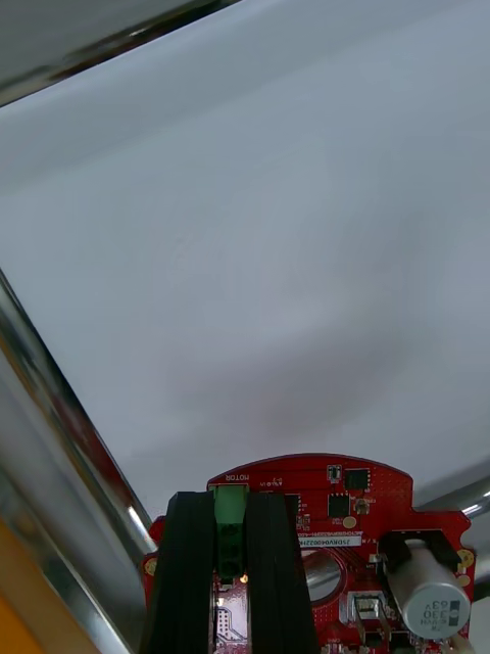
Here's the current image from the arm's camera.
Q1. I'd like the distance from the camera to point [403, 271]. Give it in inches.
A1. 5.9 inches

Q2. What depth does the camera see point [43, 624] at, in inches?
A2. 7.1 inches

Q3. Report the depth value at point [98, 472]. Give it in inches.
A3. 6.2 inches

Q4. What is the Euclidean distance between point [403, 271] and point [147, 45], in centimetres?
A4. 11.5 centimetres

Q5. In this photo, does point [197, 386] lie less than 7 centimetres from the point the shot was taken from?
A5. no

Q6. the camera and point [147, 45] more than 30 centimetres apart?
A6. no

